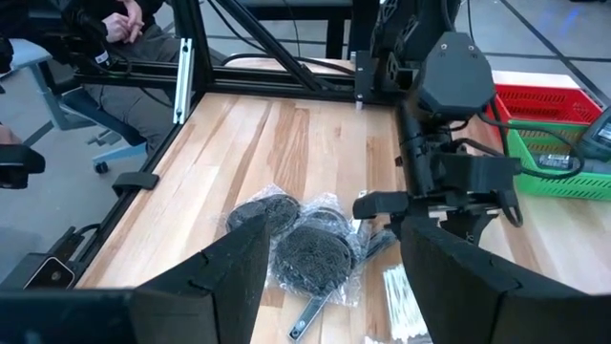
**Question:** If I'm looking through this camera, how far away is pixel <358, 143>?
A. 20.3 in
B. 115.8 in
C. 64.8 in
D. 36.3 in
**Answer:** A

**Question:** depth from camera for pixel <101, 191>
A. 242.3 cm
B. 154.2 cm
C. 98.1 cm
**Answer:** B

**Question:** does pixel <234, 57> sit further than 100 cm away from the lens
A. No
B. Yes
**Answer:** A

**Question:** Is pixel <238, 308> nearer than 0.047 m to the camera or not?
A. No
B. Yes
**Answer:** A

